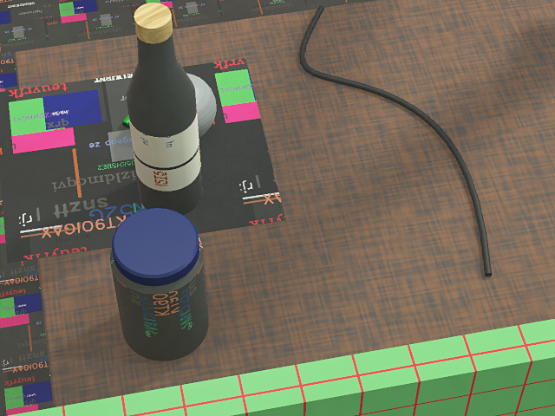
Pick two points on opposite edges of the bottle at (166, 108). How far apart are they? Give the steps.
Real size ≈ 5.7 cm
Edges: (129, 113), (195, 105)
Size in pixels = sqrt((195 - 129)^2 + (113 - 105)^2) = 66 px
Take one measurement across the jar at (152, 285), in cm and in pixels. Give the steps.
Real size ≈ 7.3 cm
Edges: (115, 288), (205, 281)
Size in pixels = sqrt((205 - 115)^2 + (288 - 281)^2) = 90 px
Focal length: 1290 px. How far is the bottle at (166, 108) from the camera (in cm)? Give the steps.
Distance from the camera = focal length * real size / size in pixels = 1290 * 5.7 / 66 = 111.4 cm
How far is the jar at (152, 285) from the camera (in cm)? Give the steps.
Distance from the camera = focal length * real size / size in pixels = 1290 * 7.3 / 90 = 104.6 cm
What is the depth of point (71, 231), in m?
1.20
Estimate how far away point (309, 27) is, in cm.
135.9
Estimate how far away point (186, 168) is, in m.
1.17
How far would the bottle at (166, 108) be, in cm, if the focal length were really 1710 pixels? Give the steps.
Distance from the camera = focal length * real size / size in pixels = 1710 * 5.7 / 66 = 147.7 cm
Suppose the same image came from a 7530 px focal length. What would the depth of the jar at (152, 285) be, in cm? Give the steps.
Distance from the camera = focal length * real size / size in pixels = 7530 * 7.3 / 90 = 610.8 cm
